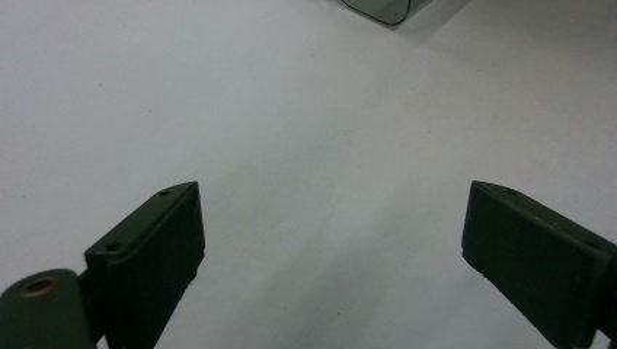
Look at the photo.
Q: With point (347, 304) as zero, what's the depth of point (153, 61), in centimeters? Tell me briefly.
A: Roughly 9.6 cm farther from the camera.
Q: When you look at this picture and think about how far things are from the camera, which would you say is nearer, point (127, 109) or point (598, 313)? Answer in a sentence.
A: Point (598, 313) is the nearer one.
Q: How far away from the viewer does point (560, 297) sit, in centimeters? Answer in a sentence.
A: It's roughly 6.7 cm from the lens.
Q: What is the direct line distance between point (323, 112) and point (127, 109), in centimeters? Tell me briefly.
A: approx 12.4 cm
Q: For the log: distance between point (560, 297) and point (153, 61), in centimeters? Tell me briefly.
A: Best guess: 24.6 cm.
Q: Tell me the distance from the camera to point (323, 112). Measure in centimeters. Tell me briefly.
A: 17.8 cm, roughly.
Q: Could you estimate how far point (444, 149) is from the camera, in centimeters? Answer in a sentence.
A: It's about 15.7 cm away.
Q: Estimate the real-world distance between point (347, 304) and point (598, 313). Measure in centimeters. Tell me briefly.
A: Best guess: 7.9 cm.
